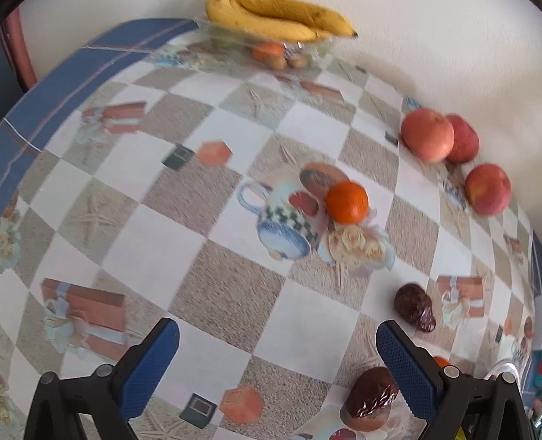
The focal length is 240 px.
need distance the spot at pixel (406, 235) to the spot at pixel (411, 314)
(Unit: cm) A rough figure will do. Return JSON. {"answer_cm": 8}
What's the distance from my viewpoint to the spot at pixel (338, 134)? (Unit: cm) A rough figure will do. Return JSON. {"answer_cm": 24}
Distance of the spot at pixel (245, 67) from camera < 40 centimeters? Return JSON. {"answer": true}
